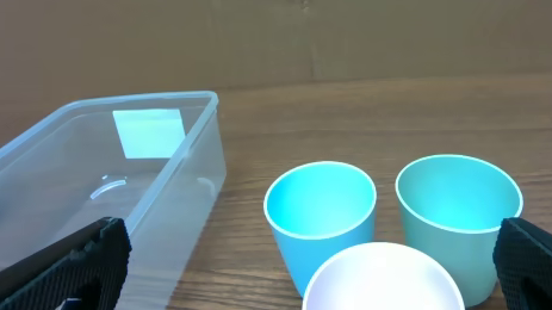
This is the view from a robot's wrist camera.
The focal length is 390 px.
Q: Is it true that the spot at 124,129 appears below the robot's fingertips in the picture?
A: no
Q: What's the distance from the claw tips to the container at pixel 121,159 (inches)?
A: 16.7
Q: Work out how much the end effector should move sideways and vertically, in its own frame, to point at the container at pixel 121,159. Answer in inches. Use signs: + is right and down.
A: (-8.7, 7.2)
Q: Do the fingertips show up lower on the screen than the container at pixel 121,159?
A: yes
